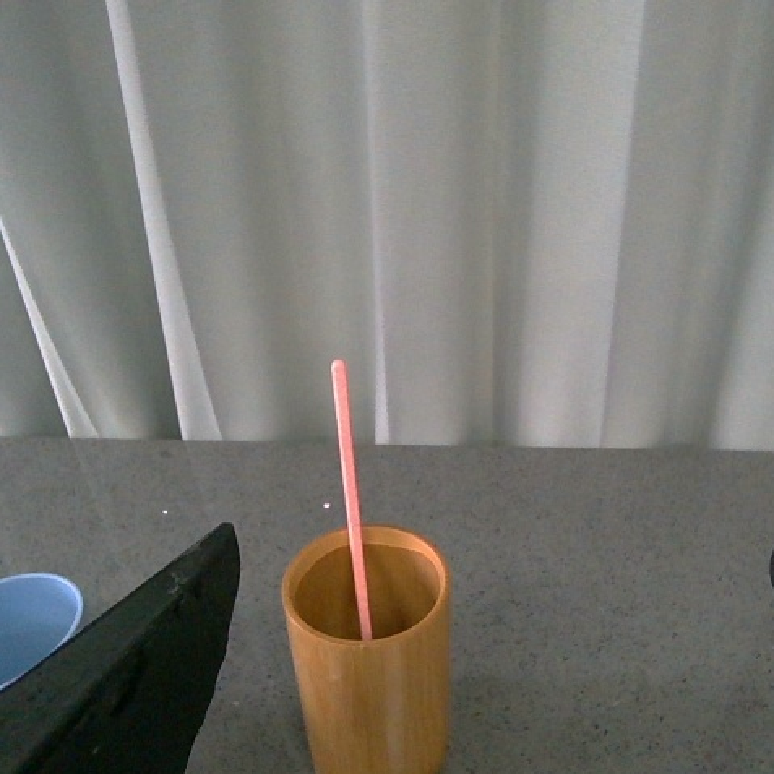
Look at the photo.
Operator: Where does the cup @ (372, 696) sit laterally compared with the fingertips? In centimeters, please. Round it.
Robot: Best guess: 4 centimeters left.
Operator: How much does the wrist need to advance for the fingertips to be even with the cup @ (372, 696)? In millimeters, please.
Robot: 111 millimeters more.
